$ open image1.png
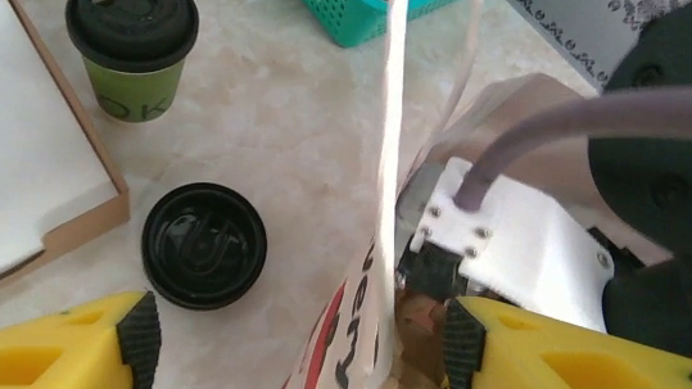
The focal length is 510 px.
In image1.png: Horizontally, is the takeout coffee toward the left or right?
left

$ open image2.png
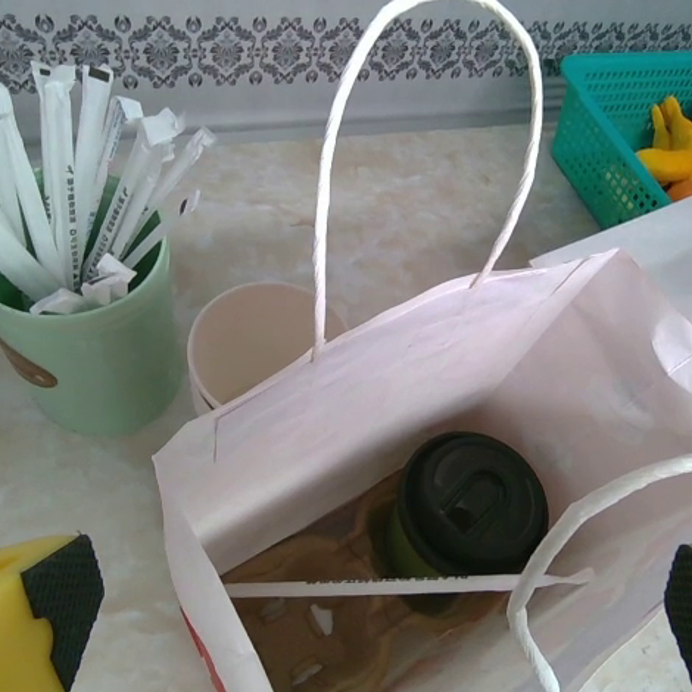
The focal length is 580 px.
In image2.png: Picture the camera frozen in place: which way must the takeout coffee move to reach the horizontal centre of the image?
left

